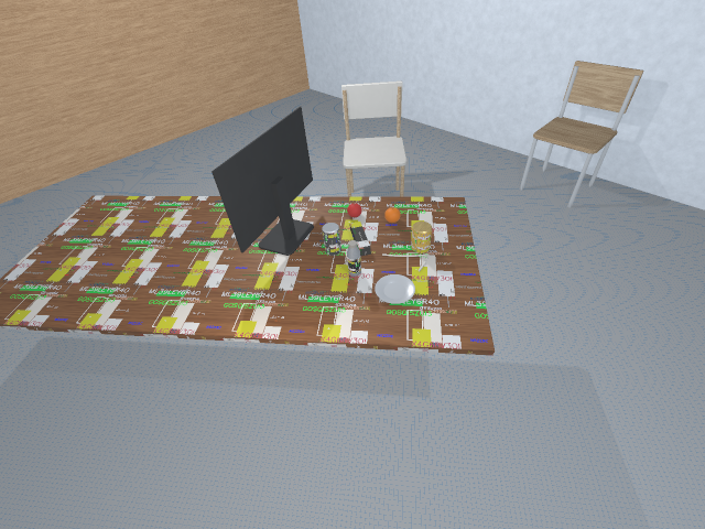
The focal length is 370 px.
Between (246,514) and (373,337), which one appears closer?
(373,337)

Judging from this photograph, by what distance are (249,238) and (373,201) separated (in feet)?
2.159

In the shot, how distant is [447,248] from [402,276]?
0.253 meters

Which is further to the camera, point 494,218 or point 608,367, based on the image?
point 494,218

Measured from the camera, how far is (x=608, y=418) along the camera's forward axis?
163.2 centimetres

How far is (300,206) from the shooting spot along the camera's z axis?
176.0 centimetres

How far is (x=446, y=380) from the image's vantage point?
181.3 centimetres

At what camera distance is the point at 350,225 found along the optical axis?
5.126 ft

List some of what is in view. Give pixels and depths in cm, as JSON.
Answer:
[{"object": "box", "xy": [360, 238], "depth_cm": 149.4}, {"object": "plate", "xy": [394, 289], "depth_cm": 132.7}, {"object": "can", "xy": [421, 237], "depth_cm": 140.2}]

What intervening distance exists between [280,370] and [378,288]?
2.911ft

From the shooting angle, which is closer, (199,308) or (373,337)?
(373,337)

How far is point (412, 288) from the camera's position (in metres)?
1.312

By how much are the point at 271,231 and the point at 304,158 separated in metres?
0.348

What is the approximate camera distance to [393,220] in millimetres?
1588

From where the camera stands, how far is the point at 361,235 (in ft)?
4.951

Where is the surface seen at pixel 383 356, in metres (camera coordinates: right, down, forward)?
(0.165, 0.484, 1.936)

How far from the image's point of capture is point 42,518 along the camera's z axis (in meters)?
1.495

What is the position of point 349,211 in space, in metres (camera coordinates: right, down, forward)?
(-0.012, -0.237, 1.630)
